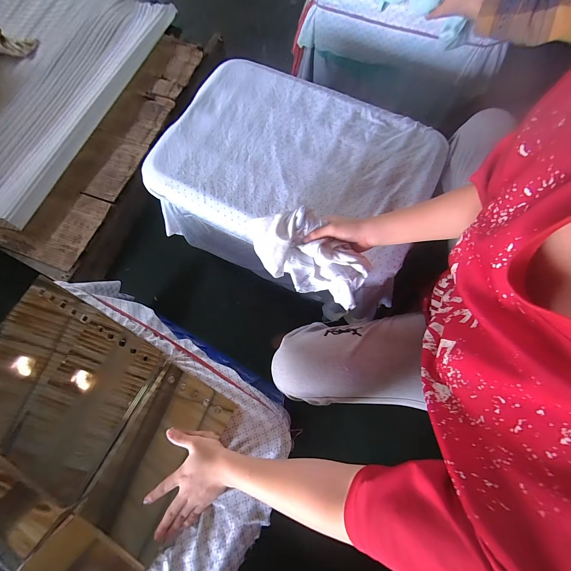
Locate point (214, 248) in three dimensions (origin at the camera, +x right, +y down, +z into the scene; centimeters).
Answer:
(-20.8, -10.8, 75.0)

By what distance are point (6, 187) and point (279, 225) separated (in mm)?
1032

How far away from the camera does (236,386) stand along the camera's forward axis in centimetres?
47.3

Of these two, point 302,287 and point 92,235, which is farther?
point 92,235

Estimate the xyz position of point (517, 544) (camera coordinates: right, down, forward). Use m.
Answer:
(0.135, 0.151, 0.149)

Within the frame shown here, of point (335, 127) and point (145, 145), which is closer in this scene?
point (335, 127)

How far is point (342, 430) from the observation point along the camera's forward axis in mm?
792

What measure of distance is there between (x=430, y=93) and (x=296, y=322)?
0.843 metres

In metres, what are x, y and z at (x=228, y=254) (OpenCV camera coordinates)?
(-0.163, -0.088, 0.734)

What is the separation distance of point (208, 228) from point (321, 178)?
0.291 metres

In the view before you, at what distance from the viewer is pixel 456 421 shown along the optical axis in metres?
0.233

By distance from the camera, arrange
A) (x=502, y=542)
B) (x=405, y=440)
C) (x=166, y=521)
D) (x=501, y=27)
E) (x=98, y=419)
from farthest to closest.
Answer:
(x=405, y=440) > (x=501, y=27) > (x=98, y=419) > (x=166, y=521) > (x=502, y=542)

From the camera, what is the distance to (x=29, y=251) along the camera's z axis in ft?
2.639

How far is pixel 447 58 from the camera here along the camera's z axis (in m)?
0.756

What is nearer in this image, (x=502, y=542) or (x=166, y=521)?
(x=502, y=542)

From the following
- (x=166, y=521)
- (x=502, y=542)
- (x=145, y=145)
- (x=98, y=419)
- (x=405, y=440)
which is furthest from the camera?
(x=145, y=145)

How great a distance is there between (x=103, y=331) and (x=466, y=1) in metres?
0.951

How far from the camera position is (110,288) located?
63.8cm

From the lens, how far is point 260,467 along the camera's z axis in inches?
14.30

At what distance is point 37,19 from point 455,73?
1593mm

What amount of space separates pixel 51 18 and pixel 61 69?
0.781ft

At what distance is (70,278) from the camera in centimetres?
78.2

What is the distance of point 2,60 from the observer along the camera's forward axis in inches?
38.97
